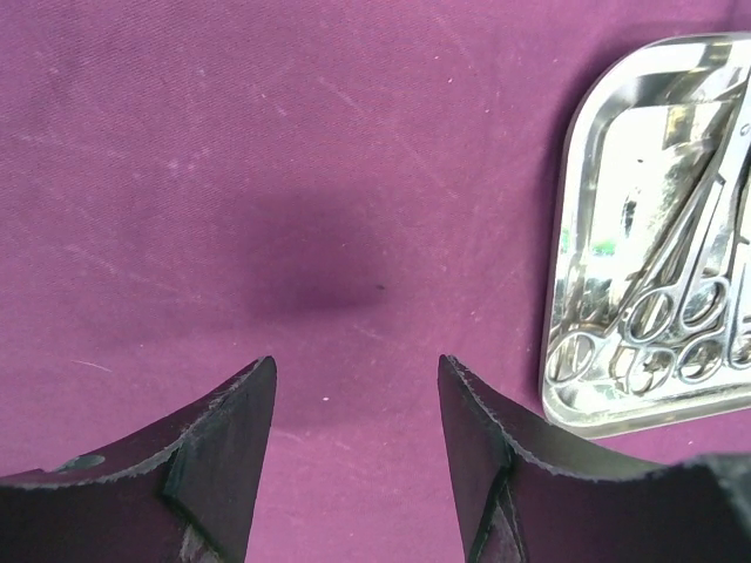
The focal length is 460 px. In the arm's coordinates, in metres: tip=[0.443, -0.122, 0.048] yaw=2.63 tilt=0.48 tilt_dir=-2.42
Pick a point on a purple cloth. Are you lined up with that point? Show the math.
Purple cloth: pixel (311, 184)
Spot straight below the gripper: (347, 320)
Error right in the picture ≈ -0.011 m
Error up in the picture ≈ 0.052 m
Picture right, in the arm's axes = (cos(yaw), sin(yaw)) = (cos(2.63), sin(2.63)) = (-0.872, 0.490)
Picture up, in the arm's axes = (-sin(yaw), cos(yaw)) = (-0.490, -0.872)
Move = error right × picture right + error up × picture up = -0.011 × (-0.872, 0.490) + 0.052 × (-0.490, -0.872) = (-0.016, -0.051) m
Target = tip + move = (0.443, -0.122) + (-0.016, -0.051) = (0.427, -0.173) m
Distance to move = √((-0.016)² + (-0.051)²) = 0.053 m
Lined up (within 0.02 m)? 0.053 ≥ 0.02, so no
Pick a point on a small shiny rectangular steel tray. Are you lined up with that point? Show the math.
Small shiny rectangular steel tray: pixel (648, 327)
Spot straight below the gripper: (347, 320)
Error right in the picture ≈ 0.132 m
Error up in the picture ≈ -0.013 m
Picture right, in the arm's axes = (cos(yaw), sin(yaw)) = (cos(2.63), sin(2.63)) = (-0.872, 0.490)
Picture up, in the arm's axes = (-sin(yaw), cos(yaw)) = (-0.490, -0.872)
Move = error right × picture right + error up × picture up = 0.132 × (-0.872, 0.490) + (-0.013) × (-0.490, -0.872) = (-0.109, 0.076) m
Target = tip + move = (0.443, -0.122) + (-0.109, 0.076) = (0.334, -0.046) m
Distance to move = √((-0.109)² + 0.076²) = 0.133 m
Lined up (within 0.02 m)? 0.133 ≥ 0.02, so no
